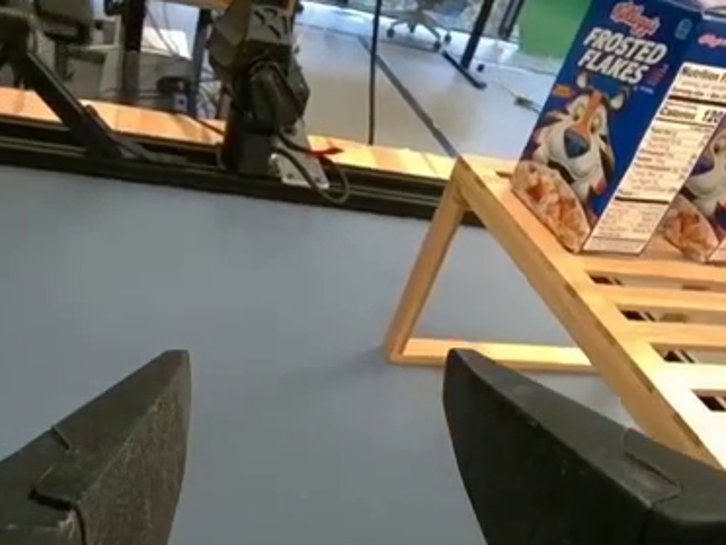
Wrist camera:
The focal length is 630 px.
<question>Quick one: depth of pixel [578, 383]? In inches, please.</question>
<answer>~21.7 in</answer>
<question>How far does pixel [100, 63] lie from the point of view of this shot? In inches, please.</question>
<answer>~98.4 in</answer>
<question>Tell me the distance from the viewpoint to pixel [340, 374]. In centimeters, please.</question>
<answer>~47.1 cm</answer>
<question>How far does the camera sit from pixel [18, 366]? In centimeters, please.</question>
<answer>~38.1 cm</answer>
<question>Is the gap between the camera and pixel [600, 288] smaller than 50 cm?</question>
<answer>Yes</answer>
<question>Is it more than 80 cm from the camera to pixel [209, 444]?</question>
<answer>No</answer>
